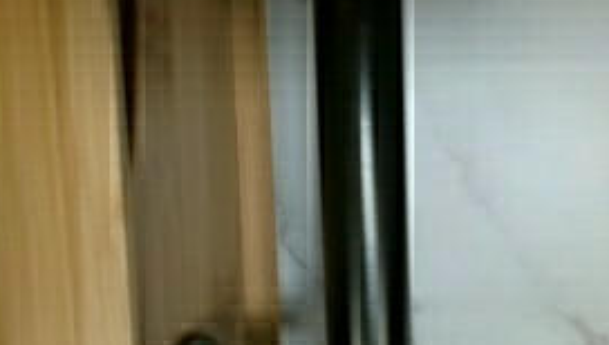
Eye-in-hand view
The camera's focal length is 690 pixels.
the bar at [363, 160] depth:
15.8 cm
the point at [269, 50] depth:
24.5 cm
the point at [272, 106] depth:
24.8 cm
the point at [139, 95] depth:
14.9 cm
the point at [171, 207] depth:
16.6 cm
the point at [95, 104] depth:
12.4 cm
